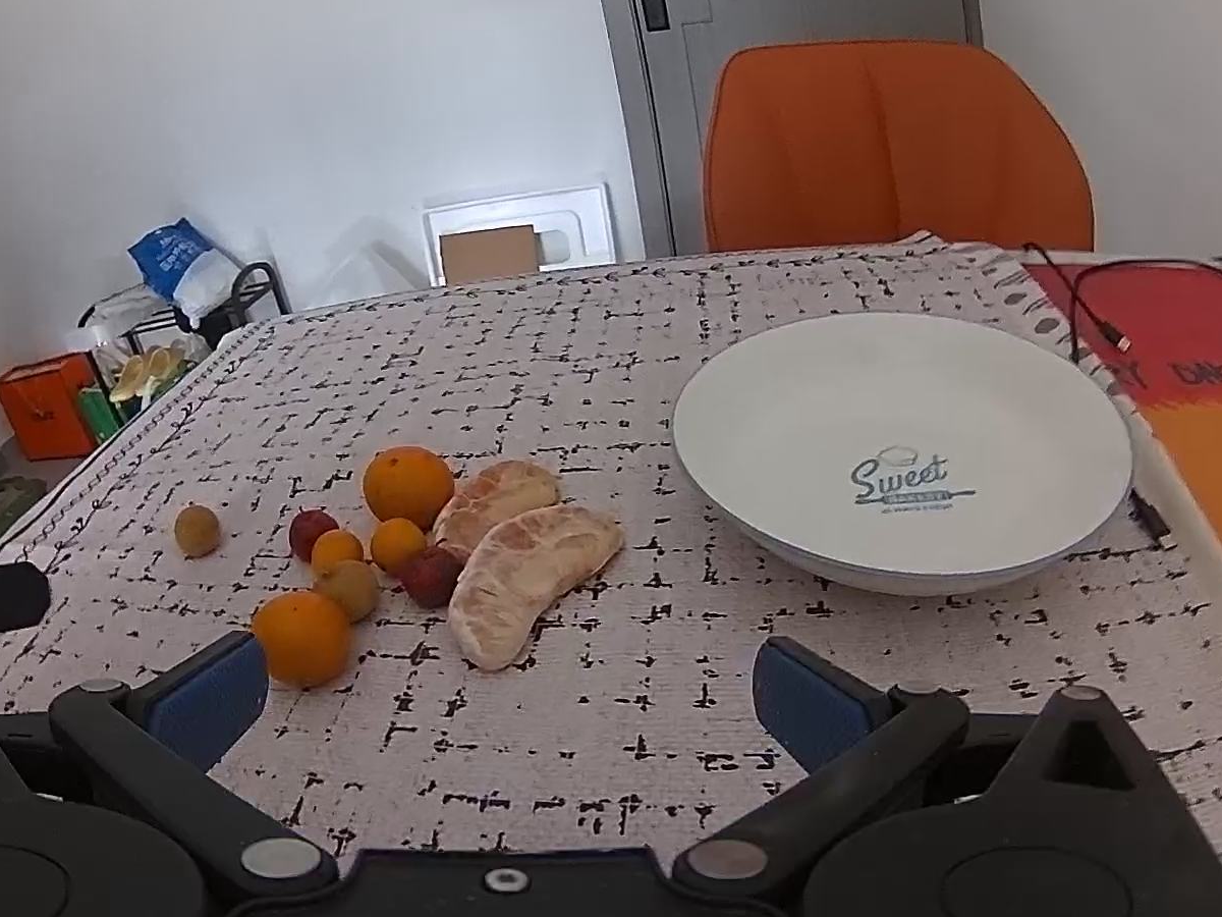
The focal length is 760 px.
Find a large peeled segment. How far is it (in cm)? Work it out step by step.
Position in the image: (538, 555)
Opposite edges: (485, 538), (554, 601)
Size in the image = √((554 - 485)² + (601 - 538)²) = 93 px
Real size ≈ 3.8 cm
Depth = focal length · real size / size in the image = 760 · 3.8 / 93 = 31.1 cm
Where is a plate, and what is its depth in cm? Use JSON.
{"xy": [894, 453], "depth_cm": 31.6}
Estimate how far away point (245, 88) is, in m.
1.741
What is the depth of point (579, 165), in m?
1.712
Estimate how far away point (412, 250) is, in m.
1.915
